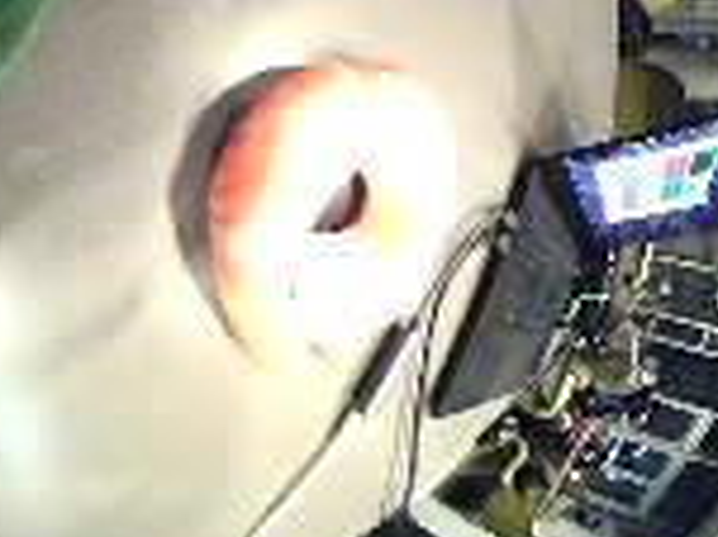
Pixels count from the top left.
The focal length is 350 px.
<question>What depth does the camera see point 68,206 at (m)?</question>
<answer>0.096 m</answer>
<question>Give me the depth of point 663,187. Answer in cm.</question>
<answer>31.7 cm</answer>
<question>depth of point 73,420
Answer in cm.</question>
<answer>12.0 cm</answer>
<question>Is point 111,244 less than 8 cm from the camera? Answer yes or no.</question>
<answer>No</answer>
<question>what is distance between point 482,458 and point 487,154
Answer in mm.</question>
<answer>2665 mm</answer>
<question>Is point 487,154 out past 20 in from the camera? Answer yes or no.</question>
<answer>No</answer>
